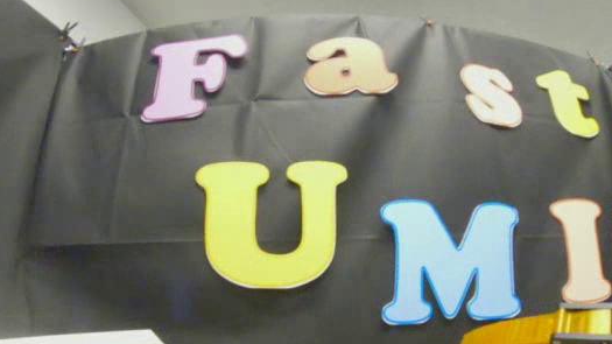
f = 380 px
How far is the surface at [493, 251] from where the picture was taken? 80.5 centimetres
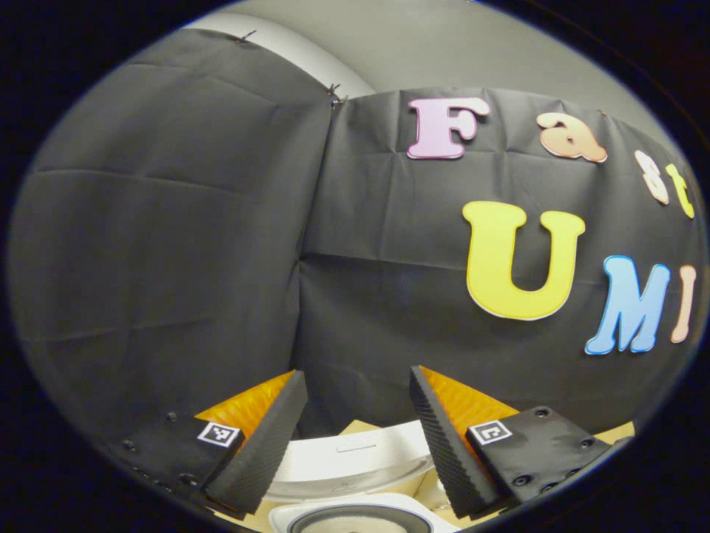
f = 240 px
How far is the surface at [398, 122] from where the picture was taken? 71.2 centimetres
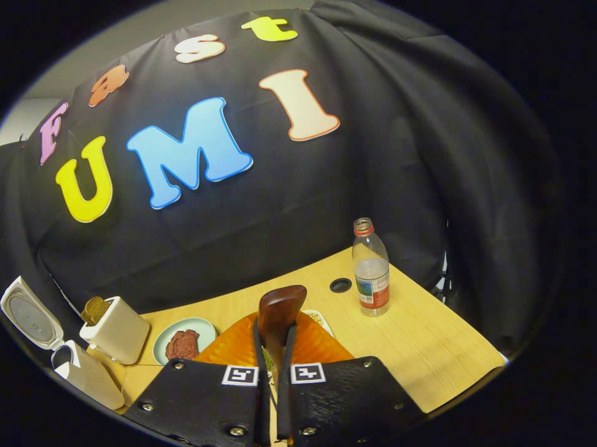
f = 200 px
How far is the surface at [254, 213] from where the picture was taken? 58.0 centimetres
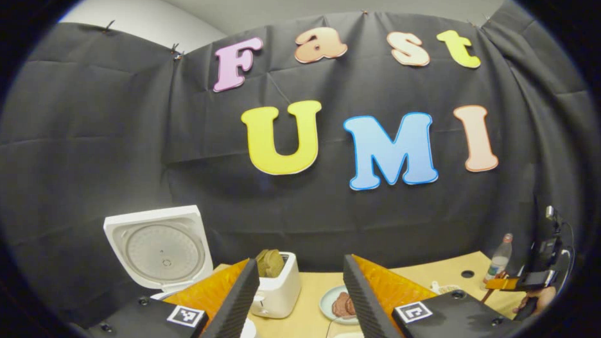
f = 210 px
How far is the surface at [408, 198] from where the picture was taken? 71.4 centimetres
